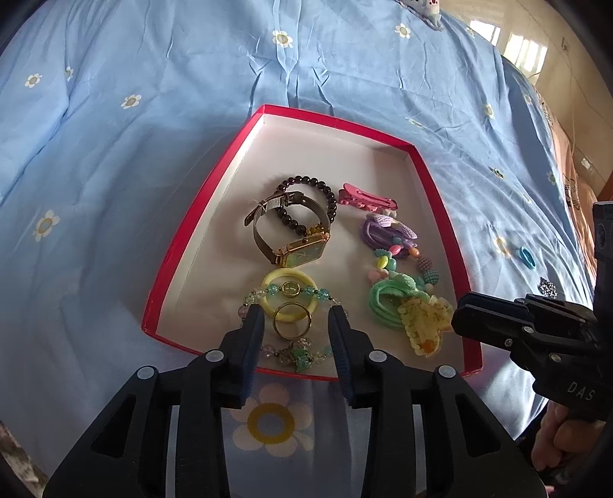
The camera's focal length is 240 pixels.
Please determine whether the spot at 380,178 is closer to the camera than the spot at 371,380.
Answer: No.
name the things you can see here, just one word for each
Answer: watch, bracelets, rings, clip, box, sheet, gripper
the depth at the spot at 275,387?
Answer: 12.0 centimetres.
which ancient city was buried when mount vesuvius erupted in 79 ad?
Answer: pompeii was buried by that eruption, along with nearby towns like herculaneum.
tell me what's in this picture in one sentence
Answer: a black gripper reaches over a shallow white container with a red rim, holding a watch, bracelets, rings and hair accessories on a blue flowered sheet.
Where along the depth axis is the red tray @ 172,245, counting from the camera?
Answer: 12.9 centimetres.
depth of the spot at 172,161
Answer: 21.9 centimetres.
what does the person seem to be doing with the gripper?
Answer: they seem to be using it to pick up or sort the small accessories.
